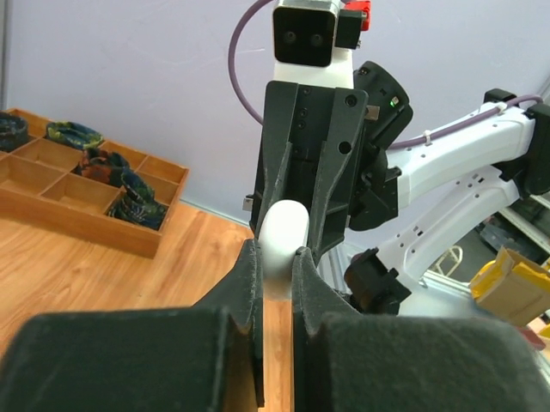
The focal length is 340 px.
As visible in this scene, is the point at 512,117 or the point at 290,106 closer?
the point at 290,106

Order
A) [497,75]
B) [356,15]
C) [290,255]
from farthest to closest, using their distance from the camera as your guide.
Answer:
[497,75]
[356,15]
[290,255]

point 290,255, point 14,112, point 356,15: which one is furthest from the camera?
point 14,112

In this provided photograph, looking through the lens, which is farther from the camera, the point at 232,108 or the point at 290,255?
the point at 232,108

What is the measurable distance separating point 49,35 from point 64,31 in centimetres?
3.2

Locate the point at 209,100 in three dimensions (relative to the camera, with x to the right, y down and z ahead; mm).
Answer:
(-147, -224, 693)

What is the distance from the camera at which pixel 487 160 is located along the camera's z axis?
0.384 meters

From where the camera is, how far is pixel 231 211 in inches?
31.77

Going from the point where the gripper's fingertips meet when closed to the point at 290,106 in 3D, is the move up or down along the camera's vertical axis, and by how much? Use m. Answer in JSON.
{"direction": "up", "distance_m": 0.084}

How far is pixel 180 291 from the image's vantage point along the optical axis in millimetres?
488

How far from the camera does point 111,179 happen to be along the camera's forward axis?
0.544 metres

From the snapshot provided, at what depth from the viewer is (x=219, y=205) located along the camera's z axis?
0.799m

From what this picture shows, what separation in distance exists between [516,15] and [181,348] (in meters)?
0.837

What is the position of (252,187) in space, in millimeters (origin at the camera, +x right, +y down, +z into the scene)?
(-65, -50, 779)

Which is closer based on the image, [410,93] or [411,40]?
[411,40]

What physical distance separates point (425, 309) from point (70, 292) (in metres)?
0.673

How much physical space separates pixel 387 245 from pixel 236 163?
0.399 m

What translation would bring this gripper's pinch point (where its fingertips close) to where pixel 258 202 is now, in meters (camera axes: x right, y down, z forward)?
(-0.015, -0.023, 0.084)

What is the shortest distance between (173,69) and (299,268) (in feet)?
2.188

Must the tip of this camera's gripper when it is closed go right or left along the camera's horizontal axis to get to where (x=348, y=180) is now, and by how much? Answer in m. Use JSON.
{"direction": "right", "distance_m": 0.047}

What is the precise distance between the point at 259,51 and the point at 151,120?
0.880 feet

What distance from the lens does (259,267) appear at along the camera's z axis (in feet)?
0.368

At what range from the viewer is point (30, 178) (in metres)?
0.529

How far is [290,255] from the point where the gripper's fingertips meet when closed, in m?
0.010

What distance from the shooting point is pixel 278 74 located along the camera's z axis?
0.778ft

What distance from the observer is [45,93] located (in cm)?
68.4

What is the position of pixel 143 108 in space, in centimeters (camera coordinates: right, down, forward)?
(-28.7, -21.1, 69.9)
